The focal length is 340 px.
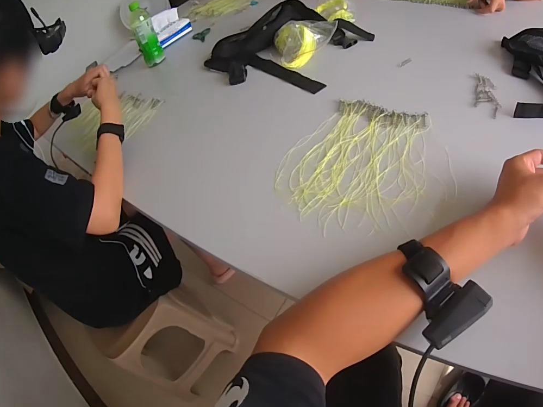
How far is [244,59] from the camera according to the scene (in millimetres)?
711

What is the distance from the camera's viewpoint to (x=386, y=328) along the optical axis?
268 millimetres

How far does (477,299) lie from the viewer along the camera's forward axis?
0.805 feet

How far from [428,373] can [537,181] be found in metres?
0.795

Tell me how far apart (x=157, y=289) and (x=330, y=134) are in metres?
0.587

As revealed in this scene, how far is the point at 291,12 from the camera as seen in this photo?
2.393 feet

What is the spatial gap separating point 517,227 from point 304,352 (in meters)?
0.246

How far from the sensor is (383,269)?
0.939ft

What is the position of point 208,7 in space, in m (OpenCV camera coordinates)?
(-0.310, -0.758, 1.158)

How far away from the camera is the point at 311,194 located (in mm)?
440

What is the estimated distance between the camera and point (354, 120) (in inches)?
19.82

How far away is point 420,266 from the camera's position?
267 millimetres

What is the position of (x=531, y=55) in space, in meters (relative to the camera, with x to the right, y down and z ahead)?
(0.477, -0.305, 0.456)

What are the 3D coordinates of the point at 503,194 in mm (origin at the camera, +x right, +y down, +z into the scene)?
(238, -11, 286)

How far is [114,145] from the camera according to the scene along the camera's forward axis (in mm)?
574
